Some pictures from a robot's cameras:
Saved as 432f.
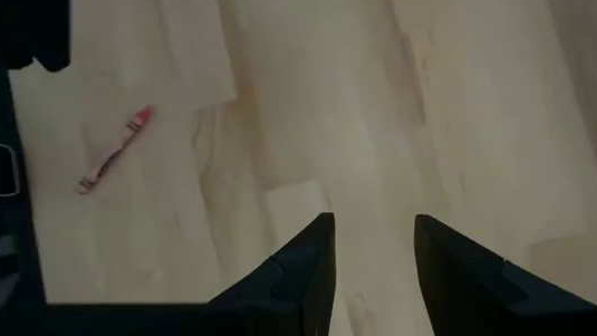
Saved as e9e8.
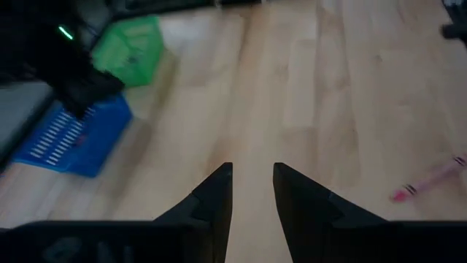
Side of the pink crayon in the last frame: right.
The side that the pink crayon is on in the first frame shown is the left.
